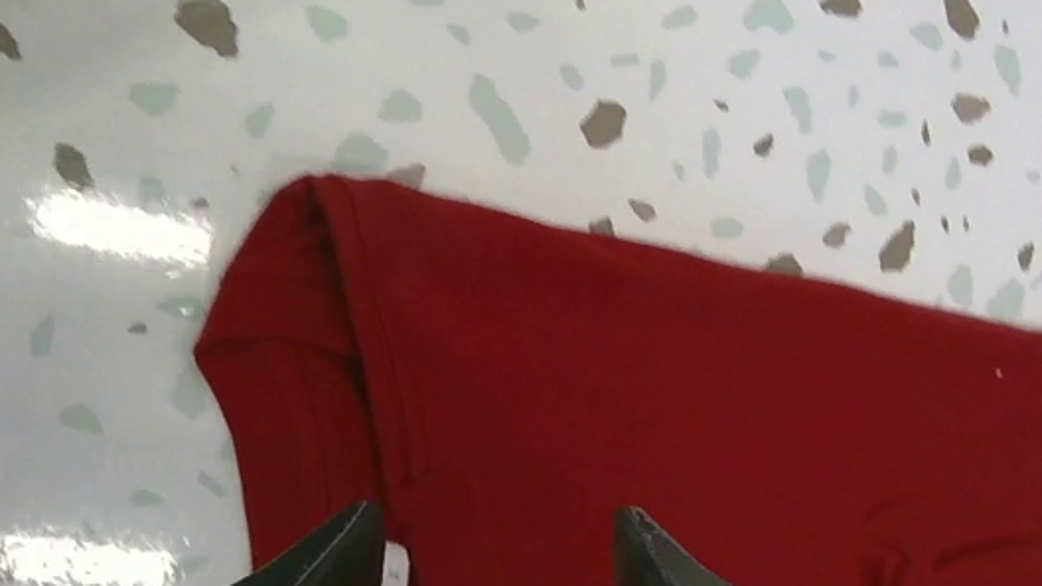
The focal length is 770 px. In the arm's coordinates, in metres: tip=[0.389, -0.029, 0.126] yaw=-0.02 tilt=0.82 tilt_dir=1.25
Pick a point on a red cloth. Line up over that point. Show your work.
Red cloth: pixel (922, 480)
Spot straight below the gripper: (405, 443)
Offset right in the image ≈ 0.221 m
Offset up in the image ≈ -0.024 m
Image right, in the arm's axes = (cos(yaw), sin(yaw)) = (cos(-0.02), sin(-0.02)) = (1.000, -0.020)
Image up, in the arm's axes = (-sin(yaw), cos(yaw)) = (0.020, 1.000)
Move = offset right × image right + offset up × image up = 0.221 × (1.000, -0.020) + (-0.024) × (0.020, 1.000) = (0.221, -0.028) m
New position = tip + move = (0.389, -0.029) + (0.221, -0.028) = (0.610, -0.057) m
Distance to move = √(0.221² + (-0.028)²) = 0.223 m
Already lined up (within 0.02 m)? 0.223 ≥ 0.02, so no
